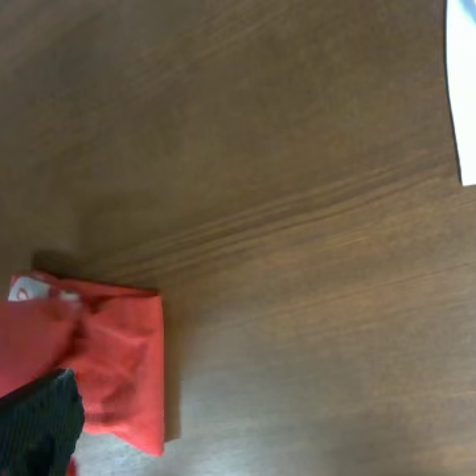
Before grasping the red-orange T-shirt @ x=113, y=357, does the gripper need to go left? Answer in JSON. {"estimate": true}
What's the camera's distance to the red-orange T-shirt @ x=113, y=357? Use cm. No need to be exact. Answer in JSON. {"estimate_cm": 44}
